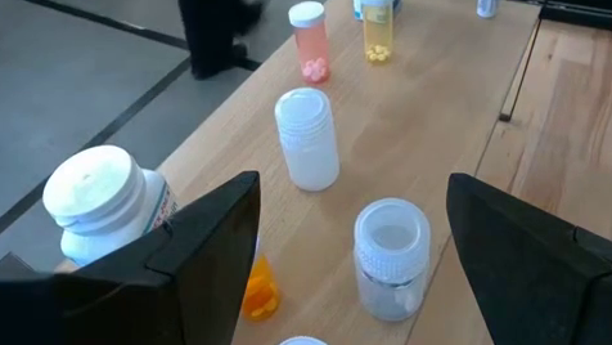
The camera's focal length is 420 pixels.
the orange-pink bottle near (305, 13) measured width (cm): 2.4
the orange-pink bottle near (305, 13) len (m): 0.066
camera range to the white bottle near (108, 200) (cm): 17.4
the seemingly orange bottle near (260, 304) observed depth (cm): 21.2
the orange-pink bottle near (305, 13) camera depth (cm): 30.7
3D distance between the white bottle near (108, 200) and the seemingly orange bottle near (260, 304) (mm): 92
